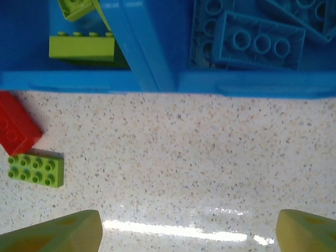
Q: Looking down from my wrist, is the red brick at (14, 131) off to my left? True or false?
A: True
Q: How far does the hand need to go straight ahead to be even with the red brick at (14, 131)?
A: 14.4 cm
